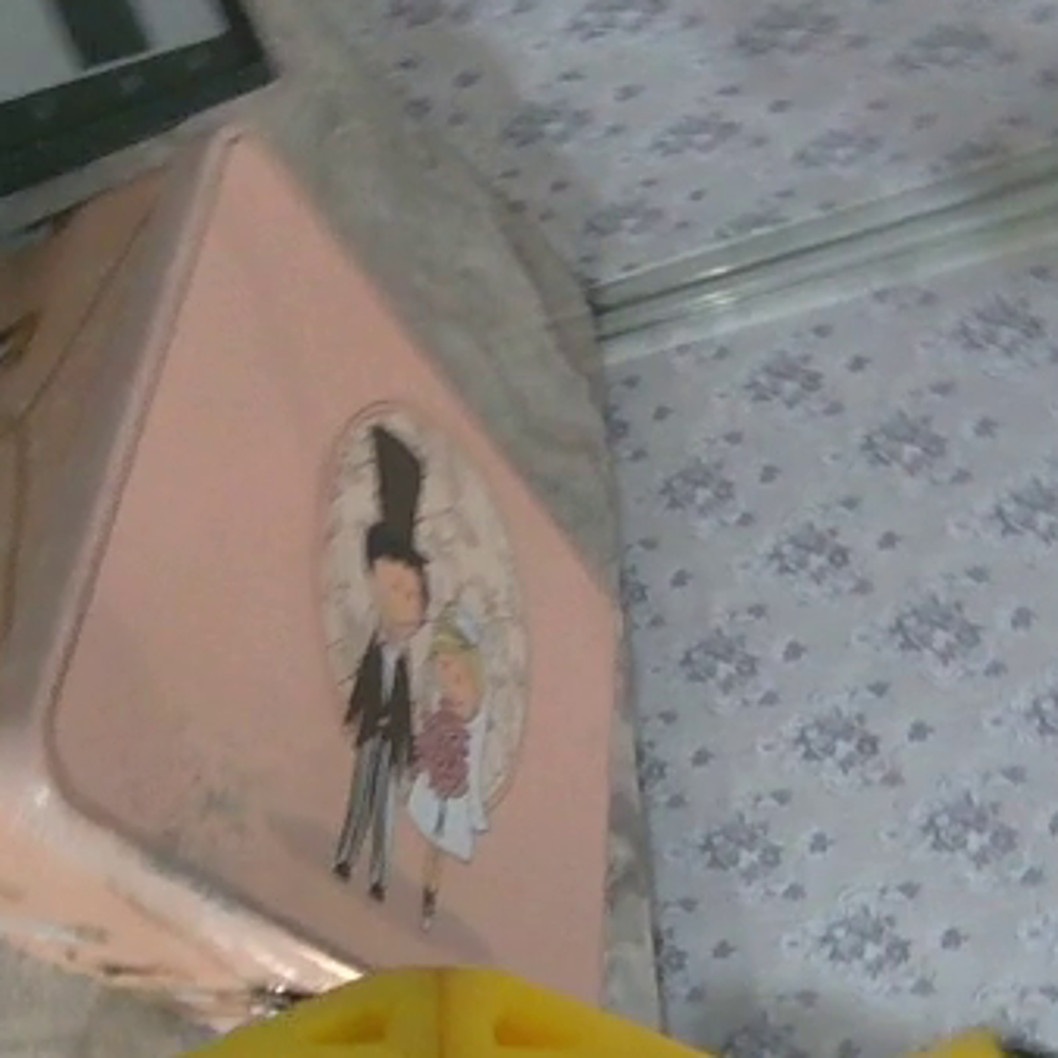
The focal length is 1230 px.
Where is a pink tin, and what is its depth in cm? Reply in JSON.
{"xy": [201, 687], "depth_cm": 24.6}
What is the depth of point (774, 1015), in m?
0.72
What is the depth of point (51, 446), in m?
0.26
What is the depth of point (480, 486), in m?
0.38
